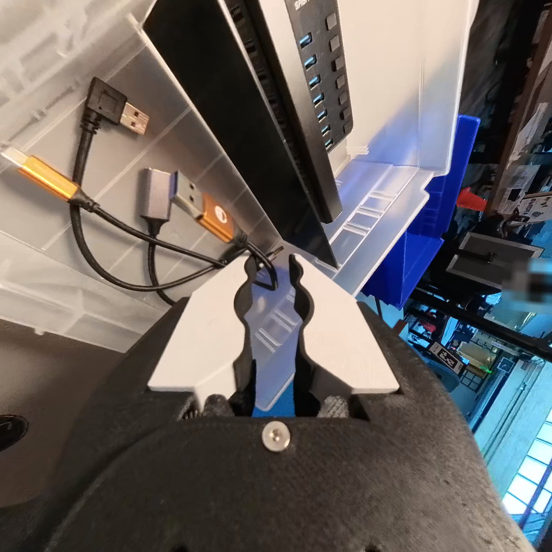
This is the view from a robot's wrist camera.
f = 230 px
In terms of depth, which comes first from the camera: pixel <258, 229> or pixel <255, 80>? pixel <255, 80>
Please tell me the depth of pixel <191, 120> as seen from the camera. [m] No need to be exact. roughly 0.16 meters
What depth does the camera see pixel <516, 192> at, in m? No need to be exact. roughly 1.60 meters
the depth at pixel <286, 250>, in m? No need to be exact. roughly 0.25 meters
